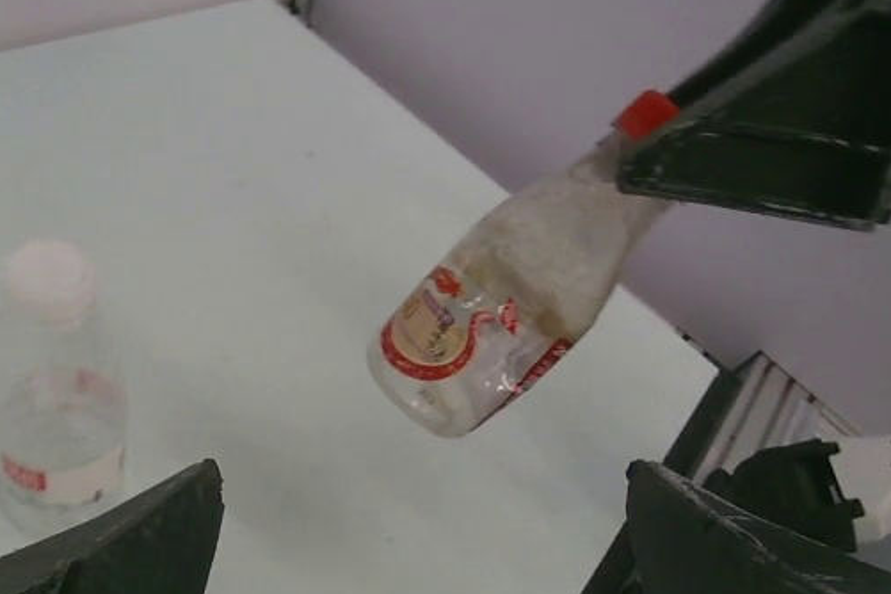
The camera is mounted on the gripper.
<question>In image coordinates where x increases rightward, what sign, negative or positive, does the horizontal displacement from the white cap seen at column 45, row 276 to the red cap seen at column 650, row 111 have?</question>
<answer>Positive.</answer>
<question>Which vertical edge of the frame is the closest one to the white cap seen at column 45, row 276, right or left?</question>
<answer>Left.</answer>
